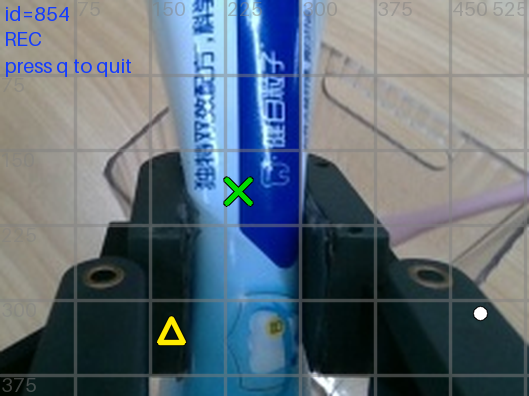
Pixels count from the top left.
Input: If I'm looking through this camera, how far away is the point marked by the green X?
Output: ~8.3 cm.
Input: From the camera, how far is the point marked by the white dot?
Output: ~6.9 cm.
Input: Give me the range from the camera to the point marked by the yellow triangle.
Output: ~8.0 cm.
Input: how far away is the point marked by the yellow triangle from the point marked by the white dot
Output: ~4.2 cm.
